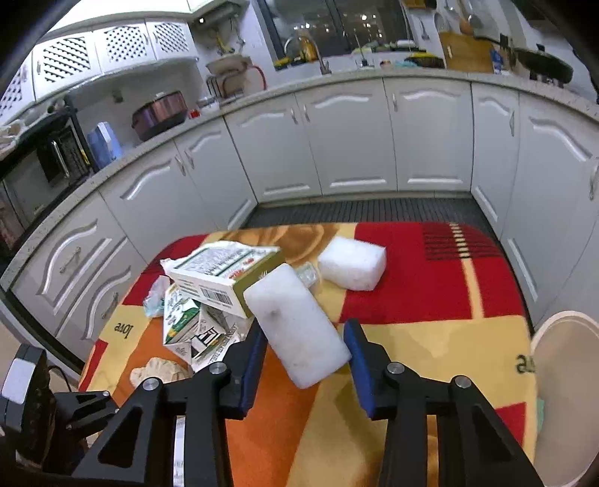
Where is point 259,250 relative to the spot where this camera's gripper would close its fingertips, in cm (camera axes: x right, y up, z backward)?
(-3.2, 4.8, -3.8)

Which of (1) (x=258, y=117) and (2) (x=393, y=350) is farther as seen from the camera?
(1) (x=258, y=117)

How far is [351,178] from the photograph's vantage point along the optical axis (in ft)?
4.097

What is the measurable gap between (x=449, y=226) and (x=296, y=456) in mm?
300

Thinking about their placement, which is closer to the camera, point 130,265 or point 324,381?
point 324,381

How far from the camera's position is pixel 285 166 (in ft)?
4.228

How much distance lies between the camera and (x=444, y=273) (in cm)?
20.4

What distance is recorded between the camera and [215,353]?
0.188 meters

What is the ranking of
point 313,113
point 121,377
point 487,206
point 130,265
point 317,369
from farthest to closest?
point 313,113, point 487,206, point 130,265, point 121,377, point 317,369

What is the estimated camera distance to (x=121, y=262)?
641 millimetres

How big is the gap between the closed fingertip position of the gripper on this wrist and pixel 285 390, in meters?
0.077

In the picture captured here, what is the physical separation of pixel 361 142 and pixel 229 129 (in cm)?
77.1

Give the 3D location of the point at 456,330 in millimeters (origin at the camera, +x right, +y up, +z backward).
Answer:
(132, -55, -158)

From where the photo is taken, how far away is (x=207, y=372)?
0.245 ft

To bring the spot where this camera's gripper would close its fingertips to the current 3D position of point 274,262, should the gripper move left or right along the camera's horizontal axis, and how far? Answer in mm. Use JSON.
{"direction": "left", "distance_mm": 19}

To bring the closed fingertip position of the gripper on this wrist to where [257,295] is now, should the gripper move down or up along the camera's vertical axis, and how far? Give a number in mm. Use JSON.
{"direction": "up", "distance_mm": 21}

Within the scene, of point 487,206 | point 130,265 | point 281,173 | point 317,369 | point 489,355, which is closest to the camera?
point 317,369

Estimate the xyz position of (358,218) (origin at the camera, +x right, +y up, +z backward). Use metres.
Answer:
(0.311, 0.257, -1.203)

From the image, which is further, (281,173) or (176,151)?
(281,173)

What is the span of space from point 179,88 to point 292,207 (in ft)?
4.255

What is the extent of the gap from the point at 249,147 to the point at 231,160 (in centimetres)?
13.5

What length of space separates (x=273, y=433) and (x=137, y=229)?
0.857 metres

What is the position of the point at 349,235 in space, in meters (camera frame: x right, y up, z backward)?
(0.060, 0.039, -0.286)

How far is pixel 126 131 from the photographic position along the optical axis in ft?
2.787

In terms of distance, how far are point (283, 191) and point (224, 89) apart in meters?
1.091

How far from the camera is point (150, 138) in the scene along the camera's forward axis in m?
0.884

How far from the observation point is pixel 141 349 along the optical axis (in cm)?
23.9
